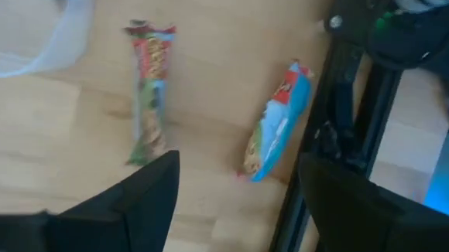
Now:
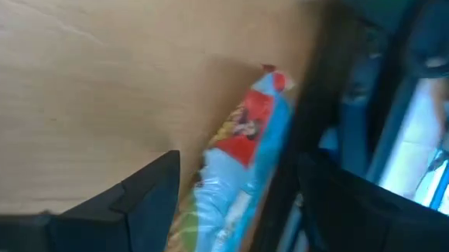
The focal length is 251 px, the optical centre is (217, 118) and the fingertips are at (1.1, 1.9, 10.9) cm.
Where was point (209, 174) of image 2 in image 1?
[268, 112]
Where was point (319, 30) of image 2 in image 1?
[328, 49]
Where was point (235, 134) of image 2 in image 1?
[280, 91]
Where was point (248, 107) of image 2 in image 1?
[286, 78]
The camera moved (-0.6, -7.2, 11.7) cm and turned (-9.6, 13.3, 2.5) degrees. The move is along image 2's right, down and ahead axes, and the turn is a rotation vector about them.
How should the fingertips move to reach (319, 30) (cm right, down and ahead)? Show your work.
Match in image 1: (328, 49)
Lens distortion: small
Without the rotation = (328, 49) rotated by (9.6, -13.3, -2.5) degrees = (264, 4)
Shift in x = 264 − 319 = -55 px
Pixels from centre = 264 − 217 = 47 px
Depth = (focal length × move right − pixels from centre × move ahead) / shift = (251 × (-0.6) − 47 × 11.7) / (-55) = (-150.6 − 549.9) / (-55) = -700.5 / (-55) = 12.7 cm
Right of the camera = (x − centre x) × depth / focal length = (319 − 217) × 12.7 / 251 = 5.2 cm
Down from the camera = (y − centre y) × depth / focal length = (30 − 118) × 12.7 / 251 = -4.5 cm
From the fingertips = (right, down, depth) − fingertips = (5.2, -4.5, 12.7) − (1.1, 1.9, 10.9) = (4.1, -6.4, 1.8) cm
Between the fingers? no
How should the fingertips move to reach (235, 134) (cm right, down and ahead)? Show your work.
Match in image 1: (280, 91)
Lens distortion: small
Without the rotation = (280, 91) rotated by (9.6, -13.3, -2.5) degrees = (219, 47)
Shift in y = 47 − 134 = -87 px
Pixels from centre = 47 − 118 = -71 px
Depth = (focal length × move down − pixels from centre × move ahead) / shift = (251 × (-7.2) − (-71) × 11.7) / (-87) = (-1807.2 − (-830.7)) / (-87) = -976.5 / (-87) = 11.2 cm
Right of the camera = (x − centre x) × depth / focal length = (235 − 217) × 11.2 / 251 = 0.8 cm
Down from the camera = (y − centre y) × depth / focal length = (134 − 118) × 11.2 / 251 = 0.7 cm
From the fingertips = (right, down, depth) − fingertips = (0.8, 0.7, 11.2) − (1.1, 1.9, 10.9) = (-0.3, -1.2, 0.3) cm
Between the fingers? maybe
